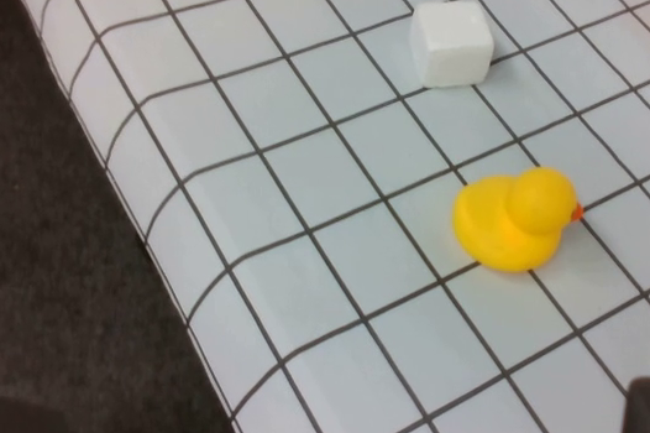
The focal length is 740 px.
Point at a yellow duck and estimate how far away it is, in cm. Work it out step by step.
Position in the image: (510, 219)
Edge pixels: (509, 175), (528, 269)
Span in pixels = √((528 − 509)² + (269 − 175)²) = 96 px
Physical span ≈ 4.4 cm
Depth = focal length × physical span ÷ span in pixels = 740 × 4.4 ÷ 96 = 33.9 cm
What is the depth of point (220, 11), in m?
0.40
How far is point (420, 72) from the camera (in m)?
0.39
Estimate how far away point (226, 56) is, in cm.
38.7
